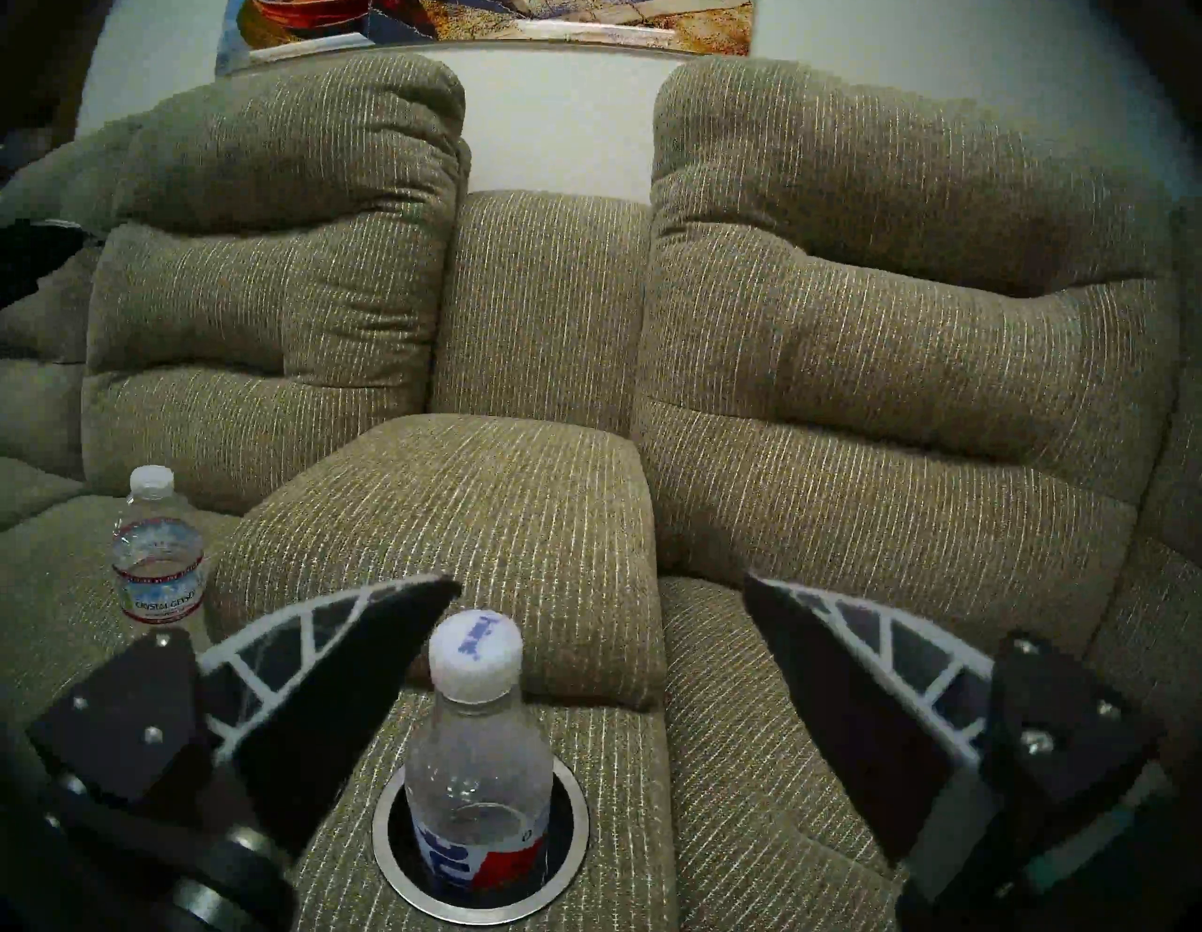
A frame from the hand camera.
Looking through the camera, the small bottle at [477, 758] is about 0.167 meters away.
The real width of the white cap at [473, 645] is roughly 0.034 meters.
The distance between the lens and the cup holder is 0.189 meters.
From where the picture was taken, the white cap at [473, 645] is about 0.162 meters away.
